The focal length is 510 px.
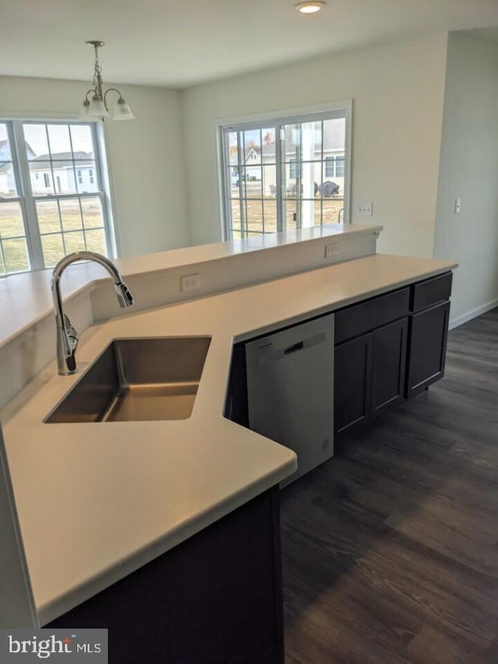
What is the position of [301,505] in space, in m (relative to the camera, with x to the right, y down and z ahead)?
(0.25, 0.81, 2.40)

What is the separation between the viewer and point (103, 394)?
188 centimetres

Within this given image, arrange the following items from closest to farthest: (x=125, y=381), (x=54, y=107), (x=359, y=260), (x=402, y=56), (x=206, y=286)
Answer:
(x=125, y=381), (x=206, y=286), (x=359, y=260), (x=402, y=56), (x=54, y=107)

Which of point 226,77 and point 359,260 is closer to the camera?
point 359,260

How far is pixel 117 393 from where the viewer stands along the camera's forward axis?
1989mm

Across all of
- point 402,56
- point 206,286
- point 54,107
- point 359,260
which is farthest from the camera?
point 54,107

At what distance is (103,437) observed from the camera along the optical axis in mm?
1304

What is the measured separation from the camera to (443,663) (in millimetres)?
1612

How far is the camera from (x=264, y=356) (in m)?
2.19

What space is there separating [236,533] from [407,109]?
4.12 meters

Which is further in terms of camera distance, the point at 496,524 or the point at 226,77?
the point at 226,77

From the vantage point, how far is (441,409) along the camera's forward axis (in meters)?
3.31

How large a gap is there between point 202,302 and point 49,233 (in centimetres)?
383

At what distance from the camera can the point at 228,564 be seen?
3.58ft

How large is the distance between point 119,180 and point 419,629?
18.1 feet

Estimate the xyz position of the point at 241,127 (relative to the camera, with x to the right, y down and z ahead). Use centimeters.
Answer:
(-8, -233, 582)

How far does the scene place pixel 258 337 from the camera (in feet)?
7.06

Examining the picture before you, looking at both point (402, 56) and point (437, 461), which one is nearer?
point (437, 461)

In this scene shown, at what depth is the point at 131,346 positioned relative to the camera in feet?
6.72

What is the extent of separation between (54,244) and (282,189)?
8.58 feet

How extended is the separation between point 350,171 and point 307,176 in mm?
615

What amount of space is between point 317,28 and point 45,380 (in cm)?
332

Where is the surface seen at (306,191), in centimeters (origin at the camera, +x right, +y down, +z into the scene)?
(60, -146, 535)
